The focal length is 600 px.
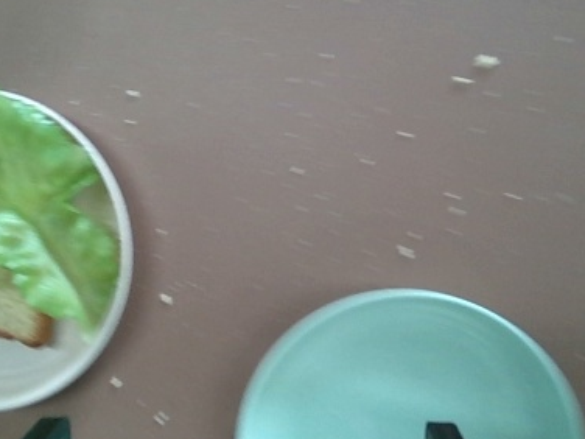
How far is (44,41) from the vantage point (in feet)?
1.257

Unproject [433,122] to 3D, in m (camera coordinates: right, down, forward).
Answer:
(0.085, -0.059, 0.362)

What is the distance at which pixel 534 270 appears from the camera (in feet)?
1.184

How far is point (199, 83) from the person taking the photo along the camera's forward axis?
0.375 metres

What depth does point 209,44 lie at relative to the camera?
373 millimetres

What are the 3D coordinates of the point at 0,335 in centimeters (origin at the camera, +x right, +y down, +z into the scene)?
(-18.2, 7.2, 37.4)

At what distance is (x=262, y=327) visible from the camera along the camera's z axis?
1.240 ft

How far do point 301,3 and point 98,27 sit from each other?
0.423 feet

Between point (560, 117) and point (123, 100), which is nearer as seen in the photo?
point (560, 117)

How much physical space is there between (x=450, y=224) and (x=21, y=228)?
256 millimetres

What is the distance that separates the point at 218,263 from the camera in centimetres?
37.9

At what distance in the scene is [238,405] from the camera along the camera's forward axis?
382 mm

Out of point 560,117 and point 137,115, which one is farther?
point 137,115

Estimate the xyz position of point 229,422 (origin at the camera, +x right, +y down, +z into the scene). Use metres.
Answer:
(-0.040, 0.129, 0.383)

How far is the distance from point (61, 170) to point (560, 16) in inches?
12.08

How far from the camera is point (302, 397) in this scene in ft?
1.208

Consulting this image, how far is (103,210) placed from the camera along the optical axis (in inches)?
14.46

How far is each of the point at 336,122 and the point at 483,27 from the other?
10.3cm

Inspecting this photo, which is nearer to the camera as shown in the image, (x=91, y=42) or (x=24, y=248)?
(x=24, y=248)

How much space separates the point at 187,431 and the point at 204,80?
0.733 ft

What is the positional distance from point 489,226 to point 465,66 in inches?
3.82
